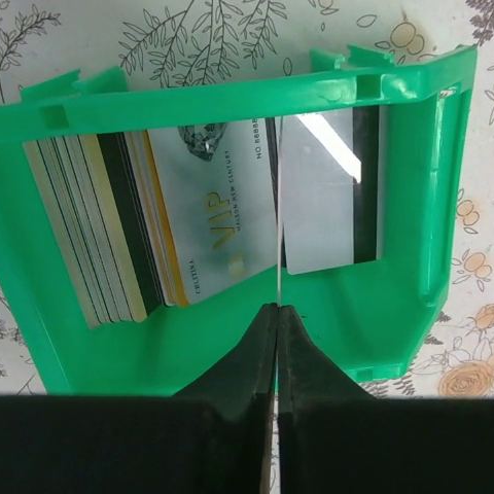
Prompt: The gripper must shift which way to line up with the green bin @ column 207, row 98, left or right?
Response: left

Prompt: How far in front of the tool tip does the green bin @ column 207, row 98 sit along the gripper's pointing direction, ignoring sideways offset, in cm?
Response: 2.8

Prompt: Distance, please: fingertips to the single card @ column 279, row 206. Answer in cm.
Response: 7.3

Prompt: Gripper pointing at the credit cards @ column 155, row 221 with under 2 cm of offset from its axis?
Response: no

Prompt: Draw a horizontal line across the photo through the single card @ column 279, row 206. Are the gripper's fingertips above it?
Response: no

